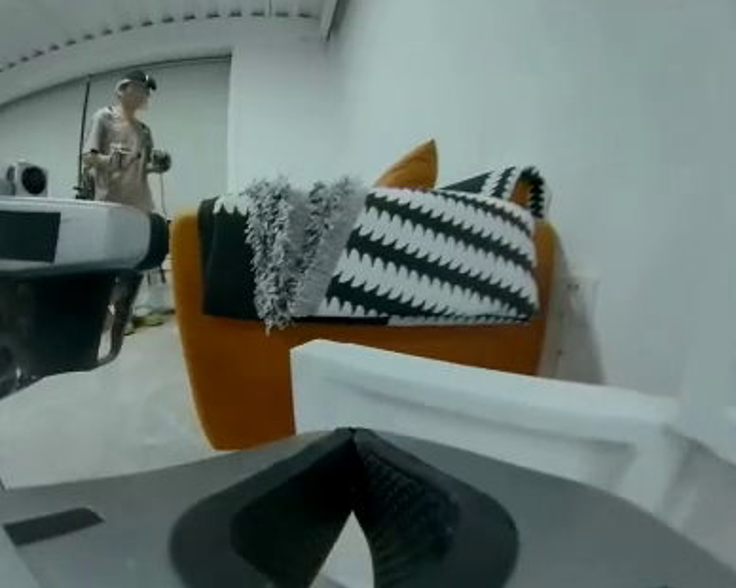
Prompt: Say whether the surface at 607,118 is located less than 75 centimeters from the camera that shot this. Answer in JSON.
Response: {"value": true}

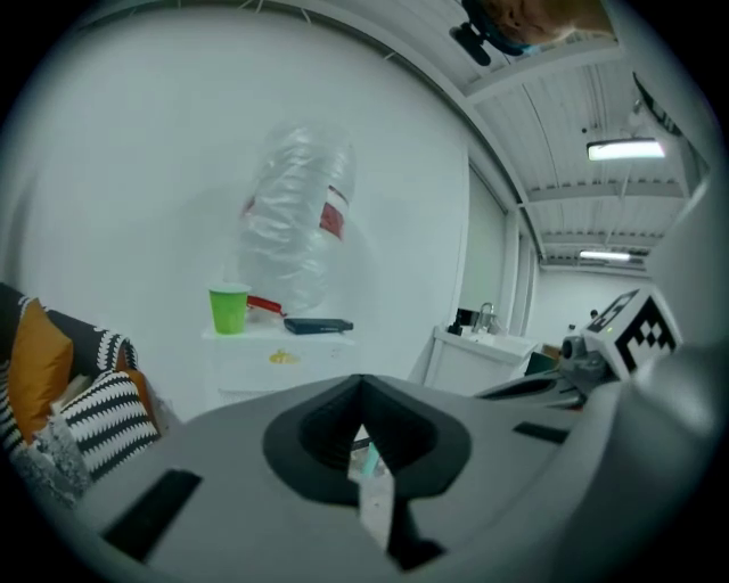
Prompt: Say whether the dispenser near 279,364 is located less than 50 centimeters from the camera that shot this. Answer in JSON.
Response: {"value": true}

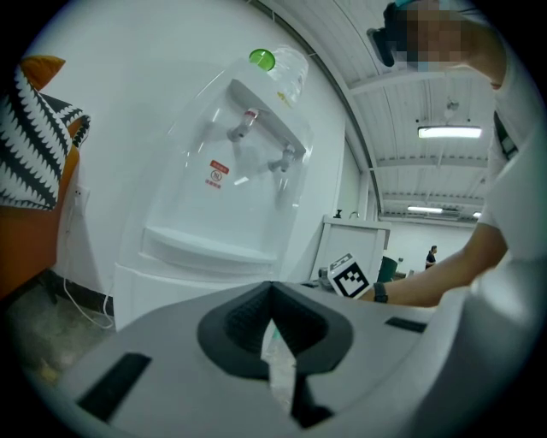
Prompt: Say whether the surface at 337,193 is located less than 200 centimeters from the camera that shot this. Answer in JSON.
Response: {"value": true}

